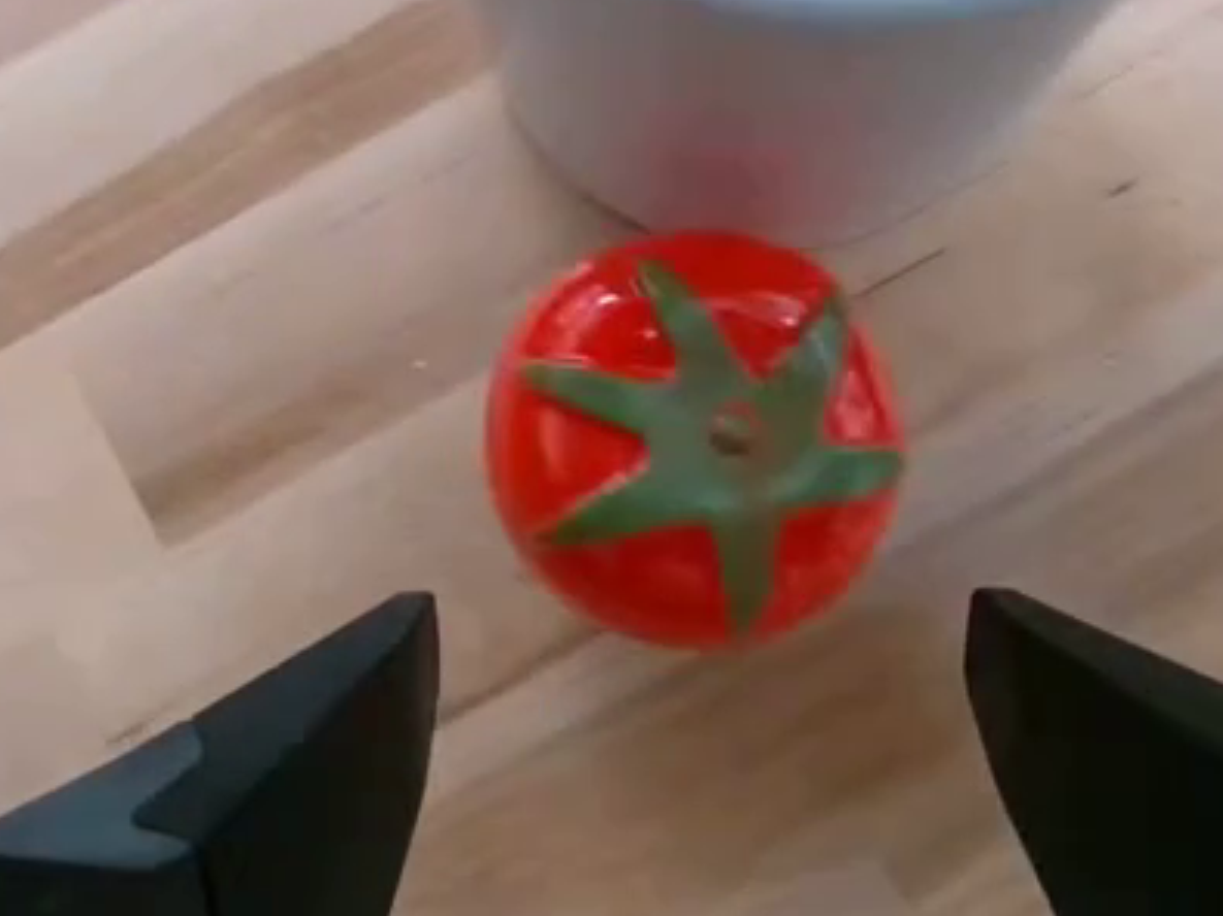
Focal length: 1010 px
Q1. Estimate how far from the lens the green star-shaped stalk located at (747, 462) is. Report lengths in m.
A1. 0.115 m

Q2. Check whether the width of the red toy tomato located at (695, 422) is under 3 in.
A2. yes

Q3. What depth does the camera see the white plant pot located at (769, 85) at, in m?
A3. 0.106 m

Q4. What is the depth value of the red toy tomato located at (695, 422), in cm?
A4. 11.4 cm

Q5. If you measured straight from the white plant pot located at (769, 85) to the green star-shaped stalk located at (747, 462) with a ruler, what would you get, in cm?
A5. 4.1 cm

